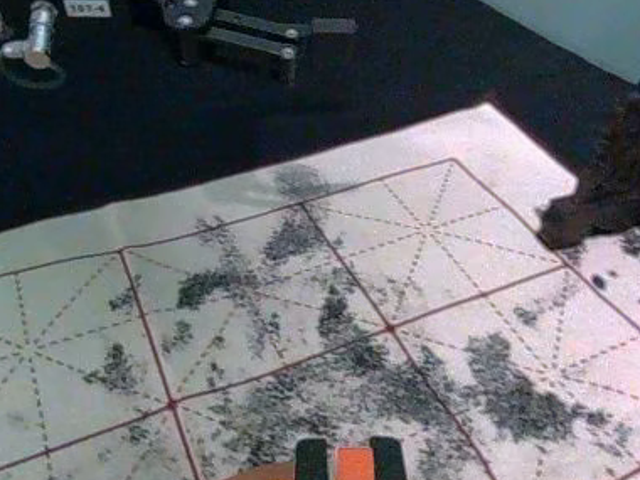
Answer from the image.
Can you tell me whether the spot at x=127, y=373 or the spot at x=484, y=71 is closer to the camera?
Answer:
the spot at x=127, y=373
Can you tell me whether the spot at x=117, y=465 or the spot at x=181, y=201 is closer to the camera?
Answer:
the spot at x=117, y=465
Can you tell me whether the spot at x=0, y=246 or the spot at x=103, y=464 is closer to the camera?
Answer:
the spot at x=103, y=464
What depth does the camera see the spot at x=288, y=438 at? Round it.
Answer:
25 cm
